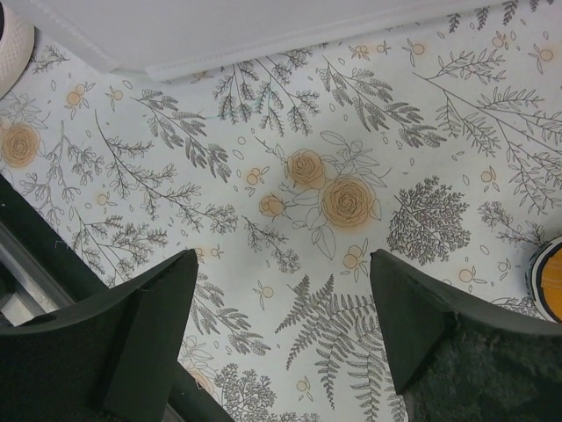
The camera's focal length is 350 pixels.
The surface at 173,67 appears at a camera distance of 267 millimeters.
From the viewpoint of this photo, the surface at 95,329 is 71 millimeters away.
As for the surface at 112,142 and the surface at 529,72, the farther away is the surface at 112,142.
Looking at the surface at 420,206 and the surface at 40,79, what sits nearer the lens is the surface at 420,206.
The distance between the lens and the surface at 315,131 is 263 millimeters.
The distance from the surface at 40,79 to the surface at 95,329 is 323 millimeters.
